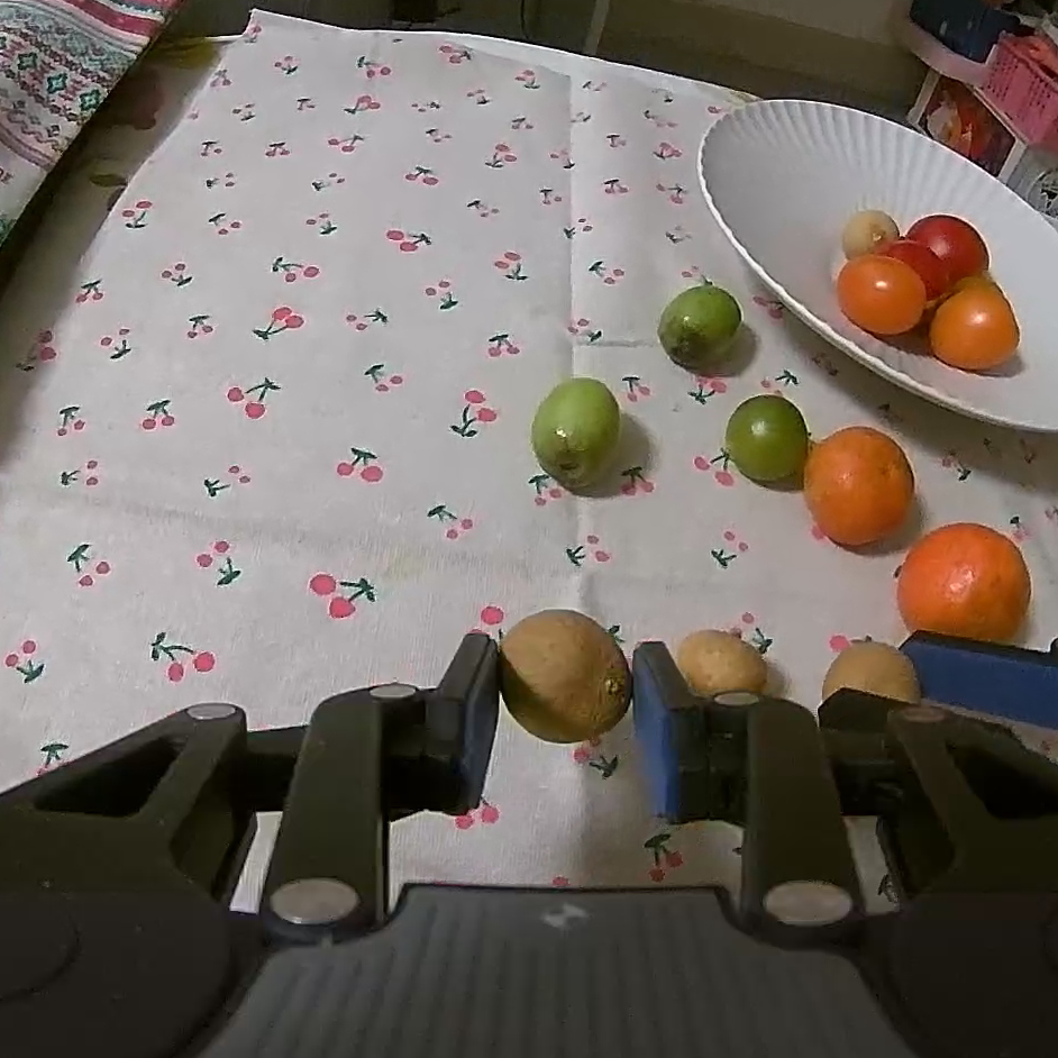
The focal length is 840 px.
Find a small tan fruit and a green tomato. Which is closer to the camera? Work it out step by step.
Small tan fruit: at (566, 683), depth ≈ 14.3 cm
Green tomato: at (766, 430), depth ≈ 26.2 cm
Compare the depths: 14.3 < 26.2
Closer to the camera: small tan fruit
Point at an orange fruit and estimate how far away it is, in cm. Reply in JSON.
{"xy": [854, 475], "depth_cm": 24.8}
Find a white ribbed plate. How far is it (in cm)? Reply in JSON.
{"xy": [785, 166], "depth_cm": 35.4}
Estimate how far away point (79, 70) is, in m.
0.289
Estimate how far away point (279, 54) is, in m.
0.368
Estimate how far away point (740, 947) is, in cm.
5.5
